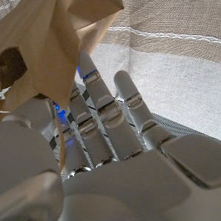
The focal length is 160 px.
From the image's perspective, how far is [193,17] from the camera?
42.5 cm

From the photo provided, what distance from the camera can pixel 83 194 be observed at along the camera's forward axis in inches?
2.29

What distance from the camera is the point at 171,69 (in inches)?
21.64

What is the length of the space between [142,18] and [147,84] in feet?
0.713

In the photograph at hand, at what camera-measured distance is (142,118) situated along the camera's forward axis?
0.405 feet

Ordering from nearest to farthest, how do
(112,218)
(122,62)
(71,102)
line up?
(112,218)
(71,102)
(122,62)

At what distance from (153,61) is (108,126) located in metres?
0.481

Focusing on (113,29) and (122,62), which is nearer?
(113,29)

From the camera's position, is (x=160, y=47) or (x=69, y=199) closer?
(x=69, y=199)

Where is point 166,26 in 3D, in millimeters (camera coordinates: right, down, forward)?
(137, -196, 460)

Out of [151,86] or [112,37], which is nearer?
[112,37]

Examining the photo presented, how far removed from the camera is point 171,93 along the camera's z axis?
2.021 feet

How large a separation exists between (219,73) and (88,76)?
18.63 inches

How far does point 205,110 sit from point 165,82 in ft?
0.504

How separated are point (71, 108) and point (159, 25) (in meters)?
0.425

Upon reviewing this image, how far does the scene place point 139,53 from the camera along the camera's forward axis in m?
0.546

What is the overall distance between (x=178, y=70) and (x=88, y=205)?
0.544 metres

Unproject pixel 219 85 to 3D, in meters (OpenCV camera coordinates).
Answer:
(0.294, -0.061, 0.514)

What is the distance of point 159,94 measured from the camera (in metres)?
0.644

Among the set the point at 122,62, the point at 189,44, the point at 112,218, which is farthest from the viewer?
the point at 122,62

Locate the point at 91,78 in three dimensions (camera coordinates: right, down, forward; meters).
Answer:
(-0.015, -0.022, 0.125)

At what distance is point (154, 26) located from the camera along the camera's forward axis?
471 millimetres

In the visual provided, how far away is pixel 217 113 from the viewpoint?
58.2 centimetres
